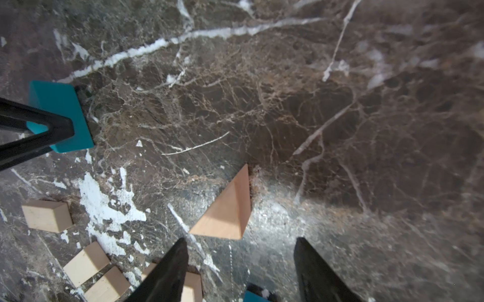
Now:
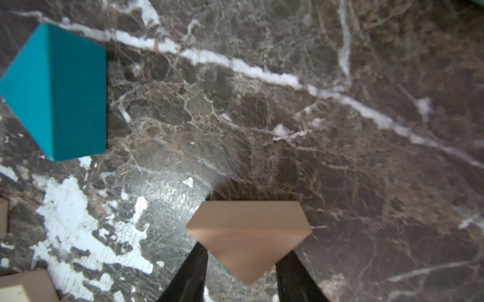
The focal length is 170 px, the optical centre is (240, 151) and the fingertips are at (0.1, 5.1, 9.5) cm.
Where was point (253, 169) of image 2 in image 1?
[168, 114]
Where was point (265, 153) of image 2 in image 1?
[169, 99]
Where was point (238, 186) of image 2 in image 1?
[165, 131]
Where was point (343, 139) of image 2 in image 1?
[207, 61]
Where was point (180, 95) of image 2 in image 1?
[113, 90]
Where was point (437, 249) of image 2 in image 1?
[317, 108]
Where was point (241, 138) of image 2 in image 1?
[152, 98]
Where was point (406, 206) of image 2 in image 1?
[274, 85]
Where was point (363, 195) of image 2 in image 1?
[240, 94]
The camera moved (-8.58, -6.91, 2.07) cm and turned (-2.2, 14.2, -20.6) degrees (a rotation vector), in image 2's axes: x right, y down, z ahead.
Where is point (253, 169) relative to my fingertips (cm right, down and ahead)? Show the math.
Match in image 1: (168, 114)
Lens distortion: small
Corrected for the turn = (168, 114) rotated by (2.2, -14.2, 20.6) degrees = (134, 67)
Parallax in x = 134 − 253 = -119 px
Pixels from centre = 134 − 240 = -106 px
Depth = (focal length × move right − pixels from centre × move ahead) / parallax = (170 × (-8.58) − (-106) × 2.07) / (-119) = (-1458.6 − (-219.42)) / (-119) = -1239.18 / (-119) = 10.4 cm
Right of the camera = (x − centre x) × depth / focal length = (253 − 240) × 10.4 / 170 = 0.8 cm
Down from the camera = (y − centre y) × depth / focal length = (169 − 151) × 10.4 / 170 = 1.1 cm
Offset = (right, down, depth) − fingertips = (0.8, 1.1, 10.4) − (0.1, 5.1, 9.5) = (0.7, -4.0, 0.9) cm
If I closed now, would that point be between the fingertips? no
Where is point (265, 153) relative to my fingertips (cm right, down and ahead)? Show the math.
Match in image 1: (169, 99)
Lens distortion: small
Corrected for the turn = (169, 99) rotated by (2.2, -14.2, 20.6) degrees = (141, 51)
Parallax in x = 141 − 265 = -124 px
Pixels from centre = 141 − 240 = -99 px
Depth = (focal length × move right − pixels from centre × move ahead) / parallax = (170 × (-8.58) − (-99) × 2.07) / (-124) = (-1458.6 − (-204.93)) / (-124) = -1253.67 / (-124) = 10.1 cm
Right of the camera = (x − centre x) × depth / focal length = (265 − 240) × 10.1 / 170 = 1.5 cm
Down from the camera = (y − centre y) × depth / focal length = (153 − 151) × 10.1 / 170 = 0.1 cm
Offset = (right, down, depth) − fingertips = (1.5, 0.1, 10.1) − (0.1, 5.1, 9.5) = (1.4, -5.0, 0.6) cm
If I closed now, would that point be between the fingertips? no
